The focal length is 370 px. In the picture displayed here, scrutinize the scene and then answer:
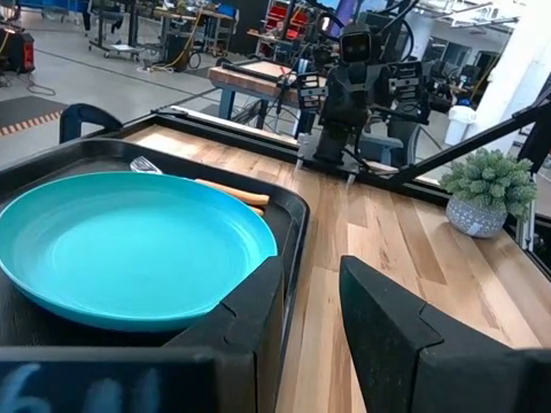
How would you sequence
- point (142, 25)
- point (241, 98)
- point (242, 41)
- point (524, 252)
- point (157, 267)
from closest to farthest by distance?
point (157, 267)
point (524, 252)
point (241, 98)
point (242, 41)
point (142, 25)

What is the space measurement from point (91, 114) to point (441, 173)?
699 mm

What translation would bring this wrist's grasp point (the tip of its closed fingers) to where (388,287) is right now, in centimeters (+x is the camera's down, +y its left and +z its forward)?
(-0.2, -1.4, -2.6)

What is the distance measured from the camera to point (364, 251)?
1.656ft

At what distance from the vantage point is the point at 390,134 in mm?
2156

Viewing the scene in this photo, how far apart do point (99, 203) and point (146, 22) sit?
592.7cm

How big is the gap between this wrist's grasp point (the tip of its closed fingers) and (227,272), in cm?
28.4

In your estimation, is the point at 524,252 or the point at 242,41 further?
the point at 242,41

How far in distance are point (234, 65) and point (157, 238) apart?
1.668 metres

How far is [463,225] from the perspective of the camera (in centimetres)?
64.0

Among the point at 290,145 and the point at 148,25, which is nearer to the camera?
the point at 290,145

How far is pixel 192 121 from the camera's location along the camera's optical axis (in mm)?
814

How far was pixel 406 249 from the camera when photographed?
54.3cm

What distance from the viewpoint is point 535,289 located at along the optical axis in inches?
20.55

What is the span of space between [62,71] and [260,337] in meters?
4.969

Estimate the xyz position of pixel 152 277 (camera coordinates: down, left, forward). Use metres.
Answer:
(0.067, 0.117, 0.353)

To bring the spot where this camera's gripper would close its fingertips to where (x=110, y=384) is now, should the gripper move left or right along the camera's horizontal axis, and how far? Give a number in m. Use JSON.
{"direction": "left", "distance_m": 0.028}

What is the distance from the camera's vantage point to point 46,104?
3.291 meters

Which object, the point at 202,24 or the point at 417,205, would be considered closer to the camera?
the point at 417,205

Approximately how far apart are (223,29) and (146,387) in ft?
17.842

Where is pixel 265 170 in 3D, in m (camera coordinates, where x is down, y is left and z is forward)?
(-0.067, 0.018, 0.697)

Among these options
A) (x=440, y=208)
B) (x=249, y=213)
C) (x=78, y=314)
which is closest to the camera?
(x=78, y=314)

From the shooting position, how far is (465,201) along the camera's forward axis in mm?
621

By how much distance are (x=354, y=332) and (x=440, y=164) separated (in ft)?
2.324

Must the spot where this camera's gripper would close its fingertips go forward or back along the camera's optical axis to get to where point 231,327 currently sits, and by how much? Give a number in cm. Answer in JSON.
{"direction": "back", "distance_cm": 4.5}

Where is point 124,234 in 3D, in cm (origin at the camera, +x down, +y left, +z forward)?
(3.0, 16.2, 40.1)

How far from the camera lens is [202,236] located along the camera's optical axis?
0.430 metres
